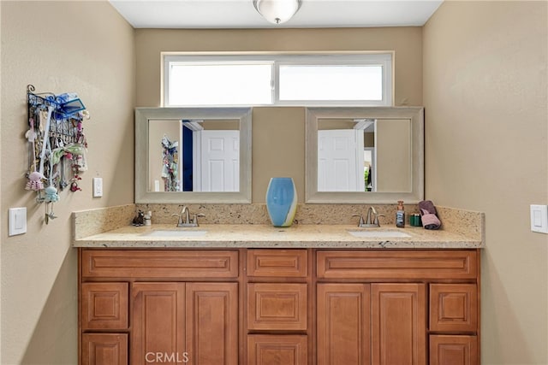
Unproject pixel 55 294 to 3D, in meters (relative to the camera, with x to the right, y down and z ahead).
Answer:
(-1.07, 0.55, 1.53)

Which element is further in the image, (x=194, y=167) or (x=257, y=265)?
(x=194, y=167)

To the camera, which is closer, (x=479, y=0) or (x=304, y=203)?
(x=479, y=0)

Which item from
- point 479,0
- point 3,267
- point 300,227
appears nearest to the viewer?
point 3,267

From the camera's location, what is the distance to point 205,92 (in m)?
2.40

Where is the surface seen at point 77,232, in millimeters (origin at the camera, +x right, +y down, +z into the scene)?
(-1057, 267, 1682)

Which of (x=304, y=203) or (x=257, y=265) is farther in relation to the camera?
(x=304, y=203)

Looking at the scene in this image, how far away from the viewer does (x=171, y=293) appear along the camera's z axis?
169 centimetres

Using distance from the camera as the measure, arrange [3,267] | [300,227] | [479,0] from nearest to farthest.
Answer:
[3,267] < [479,0] < [300,227]

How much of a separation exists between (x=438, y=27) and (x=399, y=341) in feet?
6.45

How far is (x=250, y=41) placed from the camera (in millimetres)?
2346

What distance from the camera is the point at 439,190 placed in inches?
82.9

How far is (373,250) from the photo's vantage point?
168cm

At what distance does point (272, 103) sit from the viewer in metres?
2.38

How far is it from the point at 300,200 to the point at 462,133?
3.66ft

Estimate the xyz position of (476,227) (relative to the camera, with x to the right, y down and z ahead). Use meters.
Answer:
(1.08, 0.24, 1.67)

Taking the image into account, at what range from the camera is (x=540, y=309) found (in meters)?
1.26

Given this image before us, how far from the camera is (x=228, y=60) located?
2.40 meters

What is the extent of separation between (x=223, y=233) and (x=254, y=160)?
66cm

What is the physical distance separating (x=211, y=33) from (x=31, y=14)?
121 centimetres

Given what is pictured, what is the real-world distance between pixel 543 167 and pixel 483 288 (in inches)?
29.1

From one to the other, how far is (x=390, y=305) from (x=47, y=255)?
1732mm

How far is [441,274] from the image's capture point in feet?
5.49
